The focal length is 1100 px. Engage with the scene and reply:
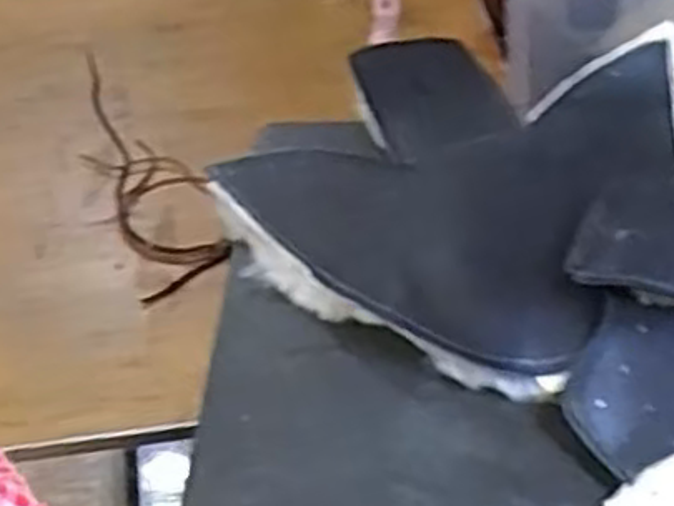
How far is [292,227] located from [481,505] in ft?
0.565

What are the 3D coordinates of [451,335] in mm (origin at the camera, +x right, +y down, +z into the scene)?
(50, 36, 479)

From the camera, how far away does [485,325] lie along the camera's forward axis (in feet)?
1.569

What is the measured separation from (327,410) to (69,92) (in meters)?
0.686

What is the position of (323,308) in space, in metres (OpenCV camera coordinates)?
(-0.006, 0.026, 0.511)

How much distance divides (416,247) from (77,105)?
0.620 meters

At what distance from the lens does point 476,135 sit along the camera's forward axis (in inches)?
22.19

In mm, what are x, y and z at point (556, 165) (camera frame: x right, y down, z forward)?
(107, -43, 539)

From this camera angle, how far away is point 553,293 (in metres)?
0.480

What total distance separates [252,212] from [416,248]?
0.288 ft

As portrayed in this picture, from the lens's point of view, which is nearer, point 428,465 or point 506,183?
point 428,465

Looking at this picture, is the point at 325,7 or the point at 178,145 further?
the point at 325,7

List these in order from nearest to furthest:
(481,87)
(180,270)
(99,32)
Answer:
(481,87)
(180,270)
(99,32)

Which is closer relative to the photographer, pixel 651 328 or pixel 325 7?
pixel 651 328

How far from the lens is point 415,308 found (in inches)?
19.31

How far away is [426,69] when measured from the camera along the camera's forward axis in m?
0.619

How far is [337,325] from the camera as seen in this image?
0.506 m

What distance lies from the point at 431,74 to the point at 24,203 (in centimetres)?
47.0

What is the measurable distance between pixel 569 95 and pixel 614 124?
31 mm

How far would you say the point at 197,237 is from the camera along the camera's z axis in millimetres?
908

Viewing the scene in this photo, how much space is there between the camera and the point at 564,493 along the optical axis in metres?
0.435

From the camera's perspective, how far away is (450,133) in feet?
1.867

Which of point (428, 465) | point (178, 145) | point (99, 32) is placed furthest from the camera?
point (99, 32)
